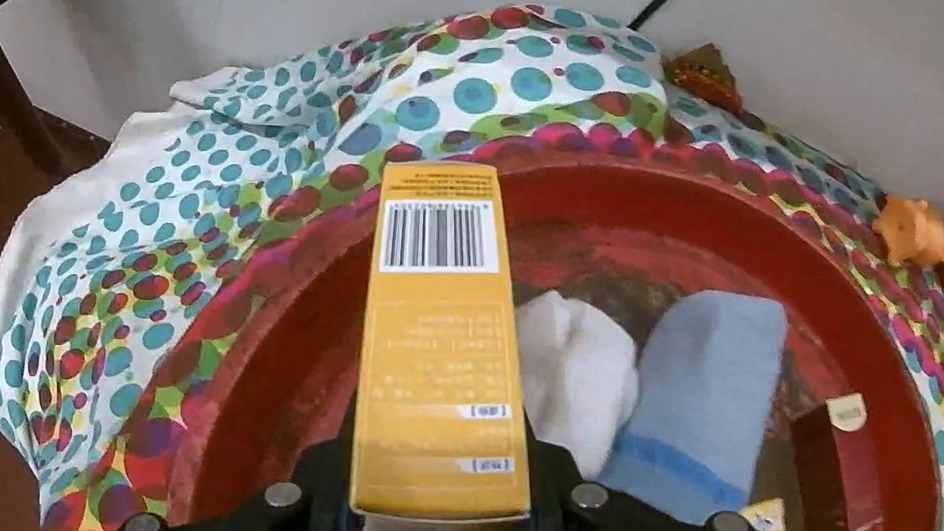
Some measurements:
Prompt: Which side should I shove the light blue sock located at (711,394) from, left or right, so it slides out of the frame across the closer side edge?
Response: left

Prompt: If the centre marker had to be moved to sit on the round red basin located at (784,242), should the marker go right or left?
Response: right

